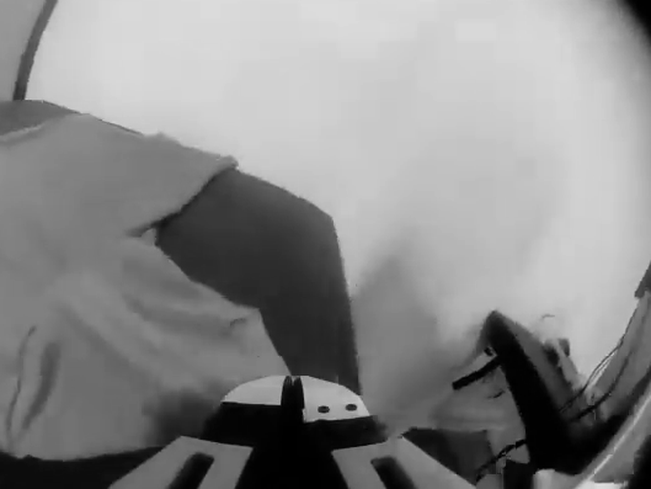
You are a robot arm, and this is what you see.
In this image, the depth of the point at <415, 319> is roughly 0.78 m.
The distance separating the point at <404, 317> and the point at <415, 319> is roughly 0.04 m.
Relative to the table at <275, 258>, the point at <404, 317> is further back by 0.47 m.
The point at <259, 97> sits 0.50 m from the camera.
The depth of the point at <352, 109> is 0.51 m.
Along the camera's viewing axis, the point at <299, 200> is 0.57 m out.
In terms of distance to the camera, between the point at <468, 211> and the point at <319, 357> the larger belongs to the point at <468, 211>.
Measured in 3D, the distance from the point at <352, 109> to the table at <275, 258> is 0.39 m.
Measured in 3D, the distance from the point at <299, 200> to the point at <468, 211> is 0.44 m.
